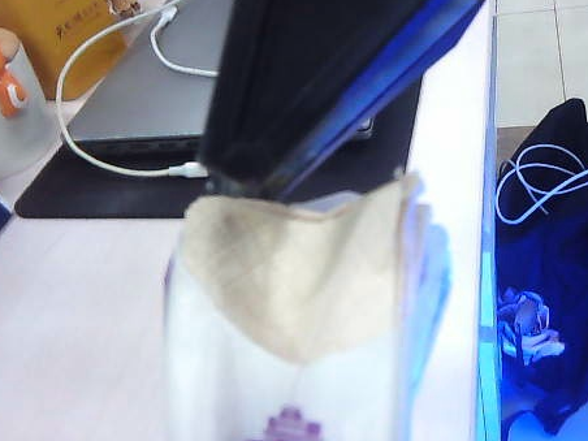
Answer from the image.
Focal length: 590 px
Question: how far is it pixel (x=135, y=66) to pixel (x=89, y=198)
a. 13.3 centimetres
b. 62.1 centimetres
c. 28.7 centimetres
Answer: a

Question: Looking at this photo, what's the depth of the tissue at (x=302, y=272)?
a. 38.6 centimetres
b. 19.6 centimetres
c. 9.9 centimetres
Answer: c

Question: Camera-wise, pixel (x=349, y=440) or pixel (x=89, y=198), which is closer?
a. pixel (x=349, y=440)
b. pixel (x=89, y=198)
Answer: a

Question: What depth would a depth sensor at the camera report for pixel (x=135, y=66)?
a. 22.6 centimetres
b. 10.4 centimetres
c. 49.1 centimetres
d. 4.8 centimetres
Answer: c

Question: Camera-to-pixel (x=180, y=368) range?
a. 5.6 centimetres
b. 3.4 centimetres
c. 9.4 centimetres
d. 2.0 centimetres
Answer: c

